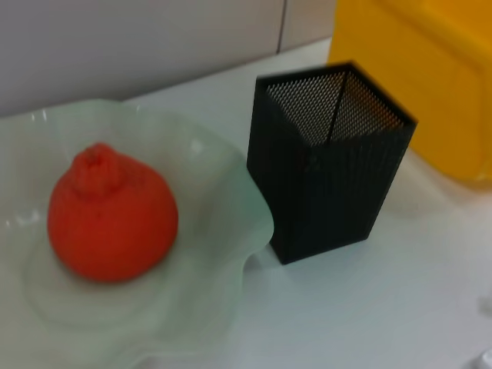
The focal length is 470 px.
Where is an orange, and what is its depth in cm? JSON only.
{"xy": [112, 215], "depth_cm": 26.7}
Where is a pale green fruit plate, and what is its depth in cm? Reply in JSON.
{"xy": [230, 253], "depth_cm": 28.4}
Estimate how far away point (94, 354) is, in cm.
26.9
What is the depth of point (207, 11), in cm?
43.5
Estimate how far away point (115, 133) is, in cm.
34.4
